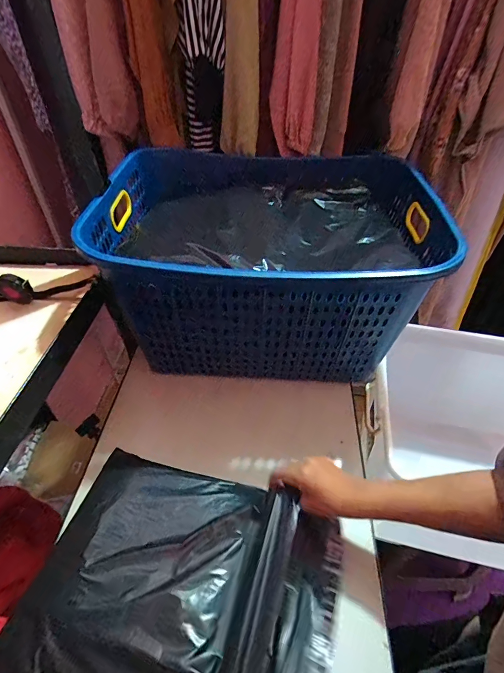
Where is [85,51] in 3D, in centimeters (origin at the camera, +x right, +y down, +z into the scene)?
(-30.8, -52.8, 67.0)

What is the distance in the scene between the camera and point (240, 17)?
2.133 ft

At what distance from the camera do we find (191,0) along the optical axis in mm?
624

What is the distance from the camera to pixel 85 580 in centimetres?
43.5

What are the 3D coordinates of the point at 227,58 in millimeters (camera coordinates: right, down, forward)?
(-47, -528, 688)

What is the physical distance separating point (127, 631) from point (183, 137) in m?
0.879

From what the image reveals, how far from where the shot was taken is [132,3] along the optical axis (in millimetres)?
632

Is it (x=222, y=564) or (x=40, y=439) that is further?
(x=40, y=439)

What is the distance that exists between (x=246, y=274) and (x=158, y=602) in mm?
404

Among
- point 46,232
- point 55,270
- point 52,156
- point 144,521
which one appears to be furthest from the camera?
point 46,232

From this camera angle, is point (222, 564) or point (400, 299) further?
point (400, 299)

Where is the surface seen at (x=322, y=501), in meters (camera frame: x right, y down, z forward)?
(0.090, 0.210, 0.460)

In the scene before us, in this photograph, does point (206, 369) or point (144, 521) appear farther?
point (206, 369)

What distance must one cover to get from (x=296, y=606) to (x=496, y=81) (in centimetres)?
78.8

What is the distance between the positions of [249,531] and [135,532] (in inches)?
6.01

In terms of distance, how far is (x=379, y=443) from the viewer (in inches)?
25.90

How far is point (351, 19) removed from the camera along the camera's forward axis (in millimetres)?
616

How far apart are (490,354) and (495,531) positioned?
19.77 inches

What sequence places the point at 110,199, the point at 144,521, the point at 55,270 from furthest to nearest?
1. the point at 55,270
2. the point at 110,199
3. the point at 144,521

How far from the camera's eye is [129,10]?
63.8 centimetres

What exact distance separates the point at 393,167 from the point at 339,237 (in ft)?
0.621

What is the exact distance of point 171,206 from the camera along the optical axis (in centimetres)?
77.3

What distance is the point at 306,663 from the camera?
401 millimetres
